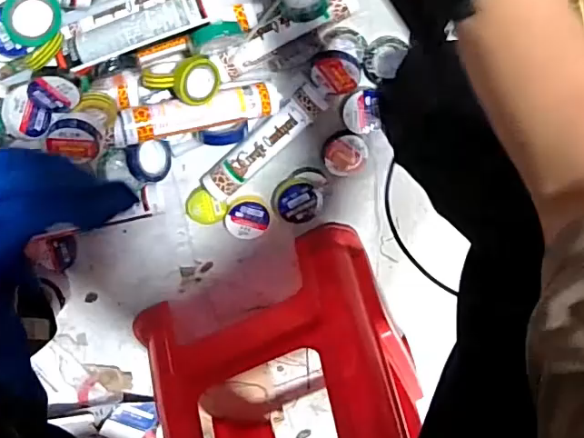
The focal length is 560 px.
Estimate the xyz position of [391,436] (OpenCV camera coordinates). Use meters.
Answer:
(0.125, 0.268, 0.645)

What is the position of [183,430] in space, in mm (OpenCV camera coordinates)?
(-140, 295, 725)

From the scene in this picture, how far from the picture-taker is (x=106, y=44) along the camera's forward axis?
0.599 m

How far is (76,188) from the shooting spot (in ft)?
1.108

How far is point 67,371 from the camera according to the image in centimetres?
96.9

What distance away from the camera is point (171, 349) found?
0.838 metres

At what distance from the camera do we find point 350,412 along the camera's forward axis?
66.2cm

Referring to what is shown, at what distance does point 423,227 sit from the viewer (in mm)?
968

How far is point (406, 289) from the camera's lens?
103.8 cm

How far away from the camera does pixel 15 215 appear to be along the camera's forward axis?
1.020ft

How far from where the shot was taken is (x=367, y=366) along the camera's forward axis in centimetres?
72.2
